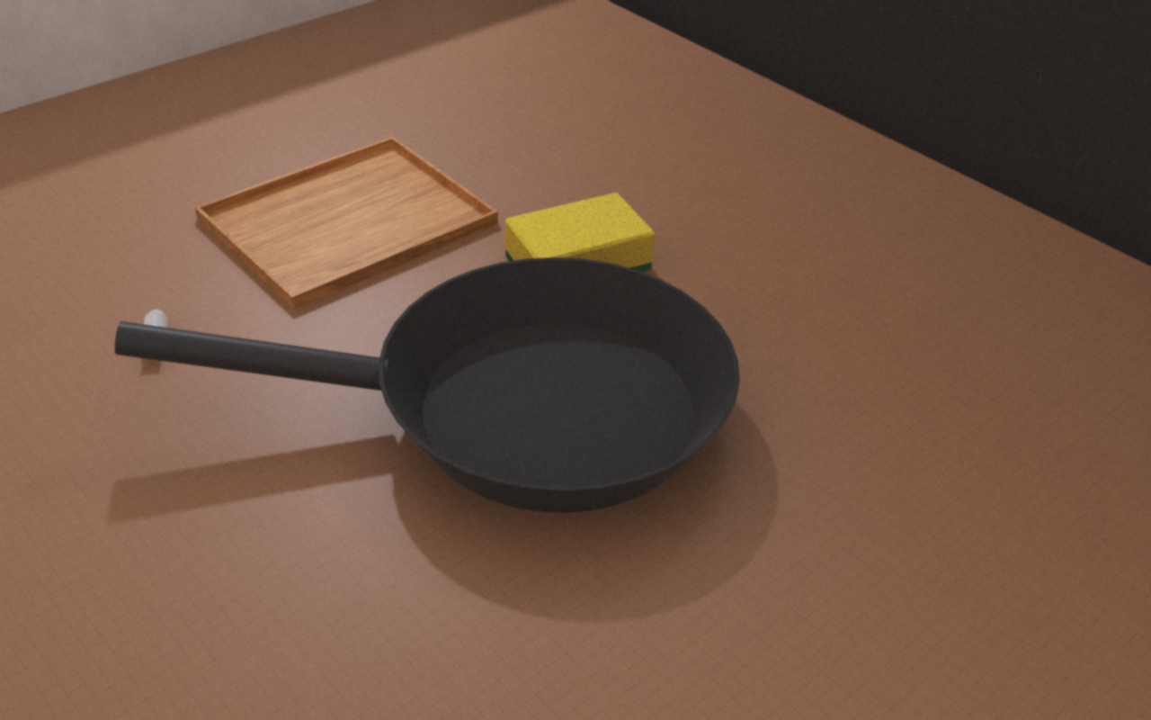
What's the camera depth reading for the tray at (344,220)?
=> 1014 mm
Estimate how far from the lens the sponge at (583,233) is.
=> 951 mm
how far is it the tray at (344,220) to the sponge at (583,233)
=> 207 mm
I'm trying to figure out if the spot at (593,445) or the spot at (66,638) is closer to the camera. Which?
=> the spot at (66,638)
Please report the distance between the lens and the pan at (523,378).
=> 865 mm
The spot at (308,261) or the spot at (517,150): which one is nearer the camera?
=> the spot at (308,261)
